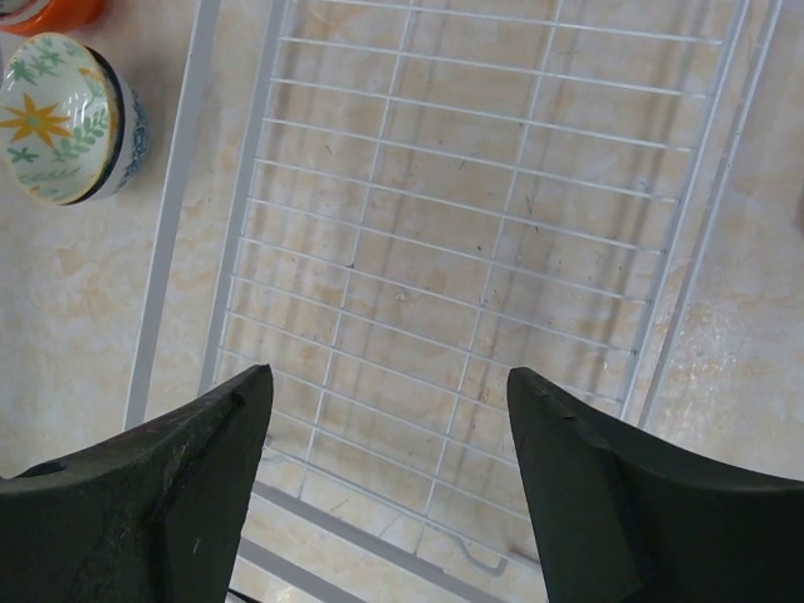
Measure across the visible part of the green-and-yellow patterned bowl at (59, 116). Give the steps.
Actual size ≈ 12.0 cm
Edges: (59, 34), (59, 204)
Apparent size = 204 − 34 = 170 px
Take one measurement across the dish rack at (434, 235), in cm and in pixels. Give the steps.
Actual size ≈ 32.6 cm
Edges: (236, 182), (682, 319)
Apparent size = √((682 − 236)² + (319 − 182)²) = 467 px
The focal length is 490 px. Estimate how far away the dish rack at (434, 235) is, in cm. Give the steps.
Depth = focal length × actual size / apparent size = 490 × 32.6 / 467 = 34.2 cm
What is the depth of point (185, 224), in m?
0.404
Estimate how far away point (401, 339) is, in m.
0.345
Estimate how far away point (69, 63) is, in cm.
36.6
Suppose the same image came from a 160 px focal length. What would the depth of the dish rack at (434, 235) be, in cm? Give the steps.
Depth = focal length × actual size / apparent size = 160 × 32.6 / 467 = 11.2 cm
